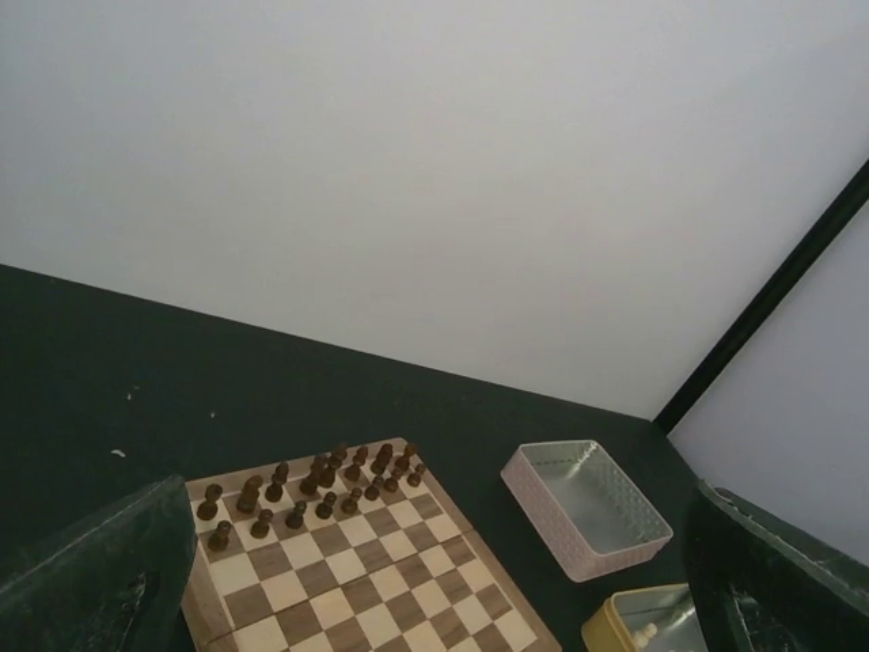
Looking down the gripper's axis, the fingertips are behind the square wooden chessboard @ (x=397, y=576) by 11 in.
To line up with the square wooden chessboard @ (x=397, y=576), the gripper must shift left.
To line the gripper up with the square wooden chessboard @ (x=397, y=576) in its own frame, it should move 2 in to the left and 14 in down.
